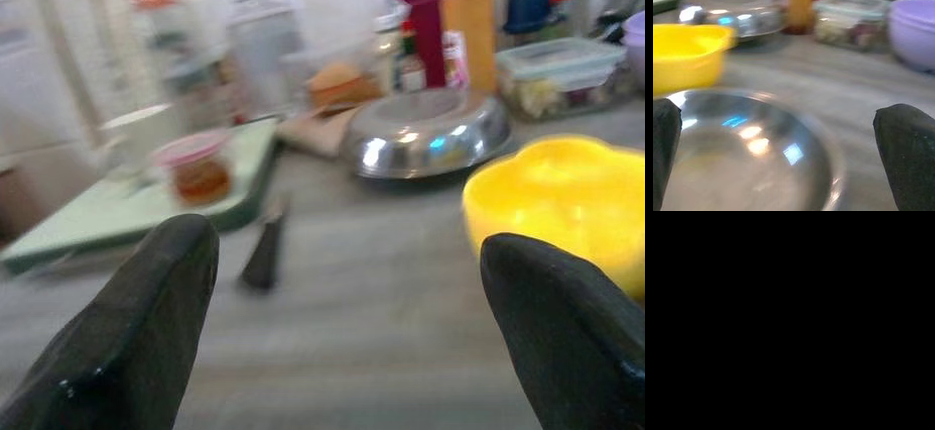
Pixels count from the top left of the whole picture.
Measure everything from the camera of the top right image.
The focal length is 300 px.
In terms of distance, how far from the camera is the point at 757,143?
219 mm

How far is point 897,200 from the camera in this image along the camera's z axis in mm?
87

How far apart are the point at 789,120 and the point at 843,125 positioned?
75 mm

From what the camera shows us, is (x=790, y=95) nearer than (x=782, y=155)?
No

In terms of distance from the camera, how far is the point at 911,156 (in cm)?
7.9

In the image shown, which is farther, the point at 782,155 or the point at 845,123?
the point at 845,123

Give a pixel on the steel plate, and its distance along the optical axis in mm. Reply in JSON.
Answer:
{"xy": [743, 172], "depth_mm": 203}

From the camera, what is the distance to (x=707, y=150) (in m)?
0.215

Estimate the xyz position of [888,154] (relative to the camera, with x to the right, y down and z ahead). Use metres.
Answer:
(0.028, 0.015, 0.093)

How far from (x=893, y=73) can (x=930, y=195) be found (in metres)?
0.338

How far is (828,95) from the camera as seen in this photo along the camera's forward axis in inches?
12.63

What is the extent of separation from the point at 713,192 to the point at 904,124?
0.142 m

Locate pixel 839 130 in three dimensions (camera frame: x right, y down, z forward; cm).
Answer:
(3.9, 2.2, 26.7)

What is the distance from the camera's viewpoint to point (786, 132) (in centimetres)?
21.5

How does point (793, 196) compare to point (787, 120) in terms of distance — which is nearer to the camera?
point (793, 196)

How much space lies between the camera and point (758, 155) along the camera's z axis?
0.698 ft

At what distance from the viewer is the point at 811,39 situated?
0.470 metres

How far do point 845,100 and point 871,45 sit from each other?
0.620 feet
